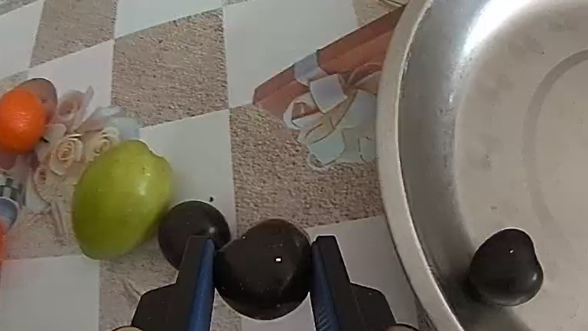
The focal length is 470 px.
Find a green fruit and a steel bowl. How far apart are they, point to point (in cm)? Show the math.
Green fruit: at (120, 199), depth ≈ 17.7 cm
Steel bowl: at (549, 99), depth ≈ 17.6 cm
Difference across the image ≈ 18.6 cm
Depth difference = 17.7 − 17.6 = 0.1 cm
Straight-line distance = √(difference across the image² + depth difference²) = √(18.6² + 0.1²) = 18.6 cm
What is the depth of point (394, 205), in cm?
14.4
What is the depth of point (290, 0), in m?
0.237
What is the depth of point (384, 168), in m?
0.151
